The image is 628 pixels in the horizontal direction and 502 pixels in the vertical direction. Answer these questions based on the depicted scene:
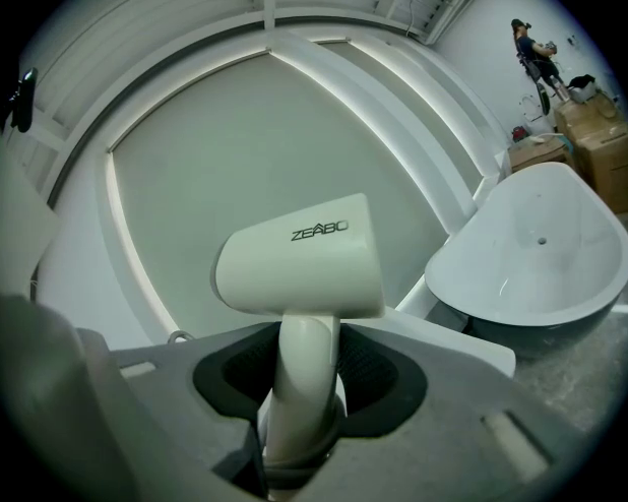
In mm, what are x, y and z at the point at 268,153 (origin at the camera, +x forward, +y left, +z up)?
(689, 229, 492)

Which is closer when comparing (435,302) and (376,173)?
(435,302)

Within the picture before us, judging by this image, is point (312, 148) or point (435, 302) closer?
point (435, 302)

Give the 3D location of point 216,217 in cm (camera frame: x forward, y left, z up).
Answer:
(64.2, 45.3, 15.4)

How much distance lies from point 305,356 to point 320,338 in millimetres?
13

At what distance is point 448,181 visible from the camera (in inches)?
24.90

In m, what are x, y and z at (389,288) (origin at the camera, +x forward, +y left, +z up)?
(0.728, -0.386, -0.190)

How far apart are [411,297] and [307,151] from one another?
0.909m

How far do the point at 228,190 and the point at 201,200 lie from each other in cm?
14.5

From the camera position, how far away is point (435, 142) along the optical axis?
24.91 inches

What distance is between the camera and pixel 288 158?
0.700 metres

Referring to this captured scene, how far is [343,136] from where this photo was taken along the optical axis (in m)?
0.746

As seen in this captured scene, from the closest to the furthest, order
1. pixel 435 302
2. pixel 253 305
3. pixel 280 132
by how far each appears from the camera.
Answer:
pixel 253 305, pixel 435 302, pixel 280 132

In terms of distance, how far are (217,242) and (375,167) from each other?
2.938 ft

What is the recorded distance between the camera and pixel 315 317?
79 mm

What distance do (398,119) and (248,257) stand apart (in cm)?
101.5

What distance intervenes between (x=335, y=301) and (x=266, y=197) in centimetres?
70.6

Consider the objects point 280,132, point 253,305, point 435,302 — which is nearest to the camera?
point 253,305

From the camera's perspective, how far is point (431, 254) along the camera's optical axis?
0.773m

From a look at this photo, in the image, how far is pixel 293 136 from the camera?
27.94 inches

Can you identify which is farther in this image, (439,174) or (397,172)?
(397,172)

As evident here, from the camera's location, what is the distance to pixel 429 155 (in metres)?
0.625

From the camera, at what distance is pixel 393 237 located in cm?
75.0
